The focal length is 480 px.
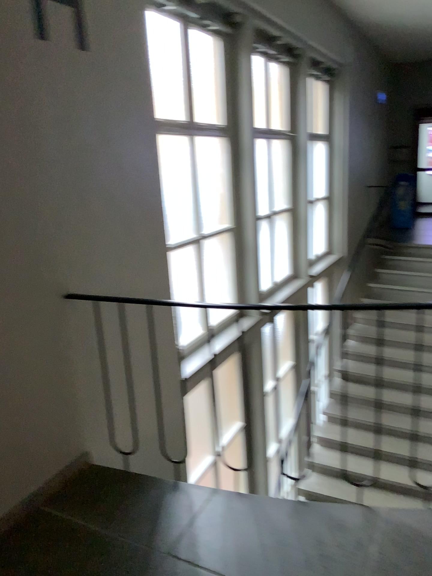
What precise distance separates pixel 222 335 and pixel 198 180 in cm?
133

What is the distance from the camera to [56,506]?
2158 mm

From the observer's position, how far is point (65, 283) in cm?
232

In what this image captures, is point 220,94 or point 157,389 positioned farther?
point 220,94

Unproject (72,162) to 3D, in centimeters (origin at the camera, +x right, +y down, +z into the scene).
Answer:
(-69, -58, 230)

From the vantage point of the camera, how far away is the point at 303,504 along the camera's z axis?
2102 millimetres

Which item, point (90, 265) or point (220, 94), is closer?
point (90, 265)

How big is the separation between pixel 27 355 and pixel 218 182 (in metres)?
2.63

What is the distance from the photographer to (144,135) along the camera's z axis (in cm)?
282

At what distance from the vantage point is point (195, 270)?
3990 millimetres

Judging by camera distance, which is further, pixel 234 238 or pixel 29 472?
pixel 234 238

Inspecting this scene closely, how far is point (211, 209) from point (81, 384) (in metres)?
2.18

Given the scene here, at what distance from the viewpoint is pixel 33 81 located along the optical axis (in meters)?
2.07

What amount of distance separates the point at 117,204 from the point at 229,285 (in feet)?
6.91

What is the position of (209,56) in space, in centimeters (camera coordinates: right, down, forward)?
(-5, -191, 403)

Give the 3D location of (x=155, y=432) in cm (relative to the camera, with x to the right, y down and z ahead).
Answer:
(-39, 98, 310)

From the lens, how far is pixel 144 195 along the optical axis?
2861 millimetres

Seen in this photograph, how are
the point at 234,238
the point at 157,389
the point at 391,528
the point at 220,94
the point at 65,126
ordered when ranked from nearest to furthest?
the point at 391,528 < the point at 65,126 < the point at 157,389 < the point at 220,94 < the point at 234,238

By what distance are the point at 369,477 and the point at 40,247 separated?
70.2 inches

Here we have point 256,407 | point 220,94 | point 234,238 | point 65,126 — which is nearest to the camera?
point 65,126

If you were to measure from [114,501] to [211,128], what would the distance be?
305 cm

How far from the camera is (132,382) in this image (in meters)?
2.82

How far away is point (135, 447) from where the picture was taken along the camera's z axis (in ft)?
9.55
